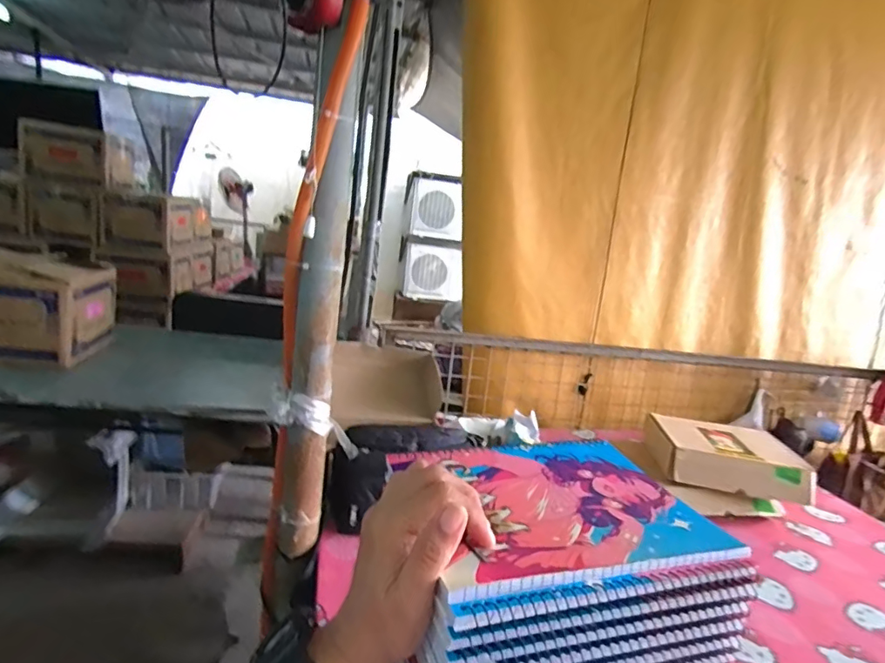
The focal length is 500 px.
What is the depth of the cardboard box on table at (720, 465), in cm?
110.0
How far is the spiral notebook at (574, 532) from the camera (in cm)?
34.4
